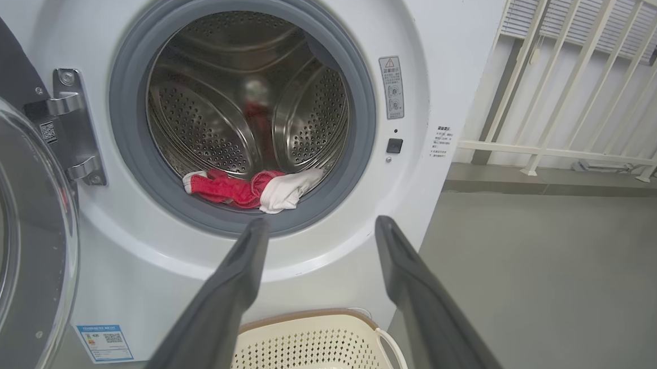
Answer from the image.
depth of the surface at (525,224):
1178 mm
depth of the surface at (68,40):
254 mm
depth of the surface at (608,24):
1191 mm
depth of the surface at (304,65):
598 mm
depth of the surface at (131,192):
344 mm
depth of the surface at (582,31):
1213 mm
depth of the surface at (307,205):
440 mm
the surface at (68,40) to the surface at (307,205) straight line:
345 mm
